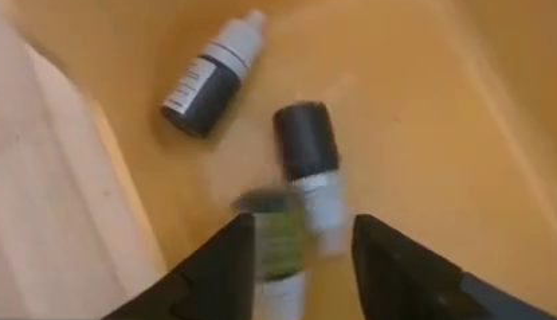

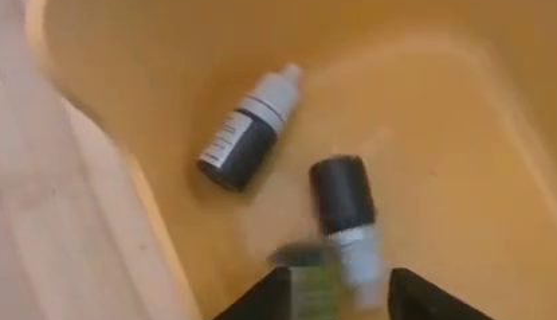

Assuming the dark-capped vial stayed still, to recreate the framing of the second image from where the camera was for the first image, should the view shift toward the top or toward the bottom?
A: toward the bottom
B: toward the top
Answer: B
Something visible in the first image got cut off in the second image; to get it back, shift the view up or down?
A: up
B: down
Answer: B
